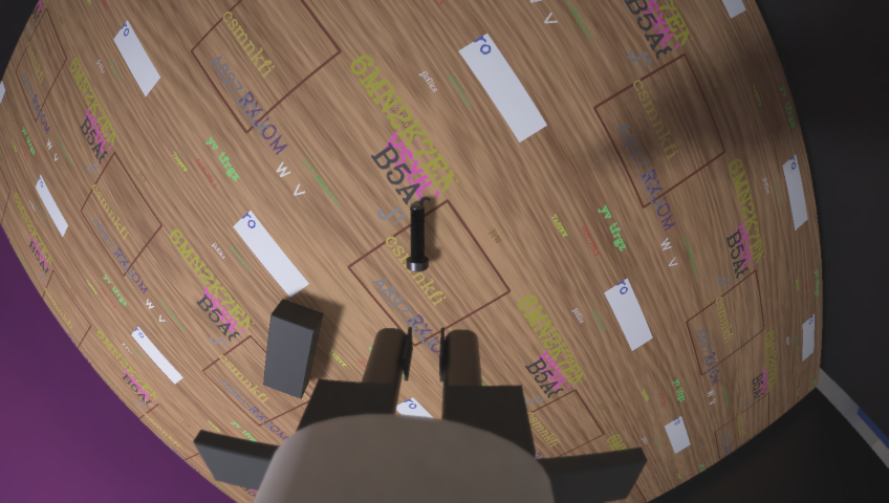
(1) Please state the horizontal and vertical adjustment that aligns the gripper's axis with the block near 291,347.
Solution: 112mm left and 79mm down
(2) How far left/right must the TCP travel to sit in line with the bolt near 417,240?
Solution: 13mm left
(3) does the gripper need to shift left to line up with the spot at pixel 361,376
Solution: Yes
